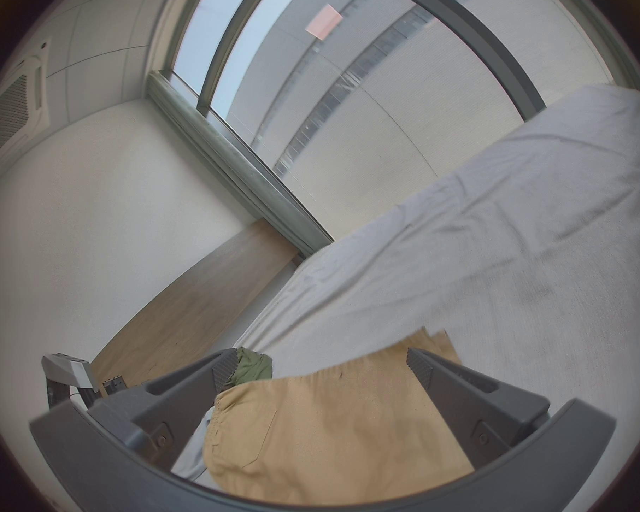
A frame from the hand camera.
Input: What's the length of the vector from the spot at pixel (x=167, y=299) to the spot at pixel (x=176, y=197)?
A) 50.0 centimeters B) 72.1 centimeters C) 103.8 centimeters
Output: B
Input: Please determine how far apart the spot at pixel (x=340, y=227) and the spot at pixel (x=389, y=177) are.
A) 29.9 centimeters B) 19.1 centimeters C) 46.8 centimeters D) 73.2 centimeters
Output: C
Input: Is the spot at pixel (x=230, y=117) farther from the camera than the spot at pixel (x=167, y=299), or is it the other way around?
A) the spot at pixel (x=230, y=117) B) the spot at pixel (x=167, y=299)
Output: A
Input: how far between the spot at pixel (x=230, y=117) and the spot at pixel (x=262, y=181)
A) 158.4 centimeters B) 104.1 centimeters C) 68.4 centimeters D) 44.9 centimeters
Output: C
Input: the depth at the spot at pixel (x=240, y=278)?
A) 1104.6 centimeters B) 506.5 centimeters C) 232.2 centimeters D) 106.5 centimeters
Output: D
Input: Next: the spot at pixel (x=262, y=181) or the spot at pixel (x=389, y=177), which is closer to the camera?
A) the spot at pixel (x=389, y=177) B) the spot at pixel (x=262, y=181)
Output: A
